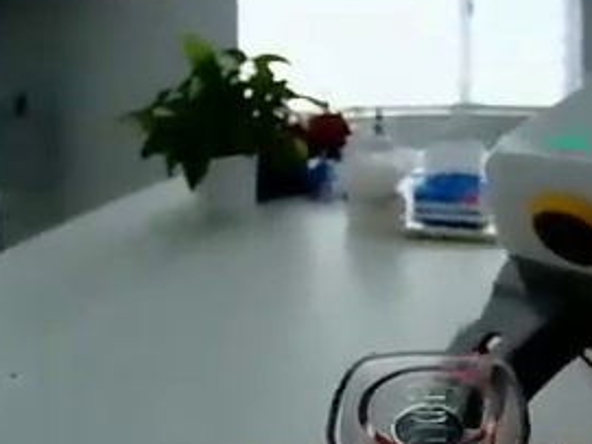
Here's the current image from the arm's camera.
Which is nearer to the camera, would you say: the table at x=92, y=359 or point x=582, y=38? the table at x=92, y=359
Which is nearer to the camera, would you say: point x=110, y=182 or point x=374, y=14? point x=374, y=14
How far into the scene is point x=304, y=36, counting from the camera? 7.3 ft
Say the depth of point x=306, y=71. 7.4 ft
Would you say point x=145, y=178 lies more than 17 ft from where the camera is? no
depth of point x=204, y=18 7.2 ft
